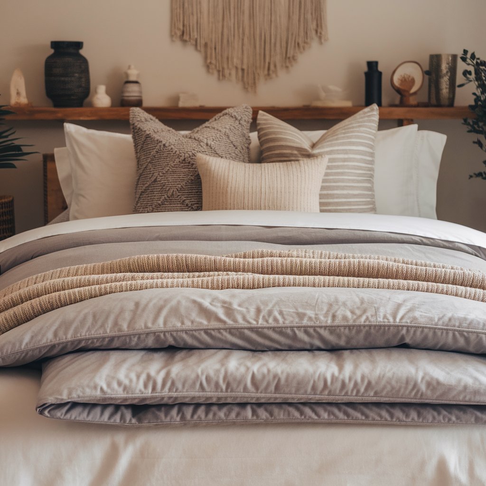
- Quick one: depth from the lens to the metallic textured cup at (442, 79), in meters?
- 3.956 m.
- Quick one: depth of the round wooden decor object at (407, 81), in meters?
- 4.007 m.
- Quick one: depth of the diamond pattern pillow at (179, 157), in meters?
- 3.241 m.
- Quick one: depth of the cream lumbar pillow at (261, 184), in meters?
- 3.114 m.
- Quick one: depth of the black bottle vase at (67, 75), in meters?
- 3.885 m.
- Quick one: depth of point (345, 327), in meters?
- 2.112 m.
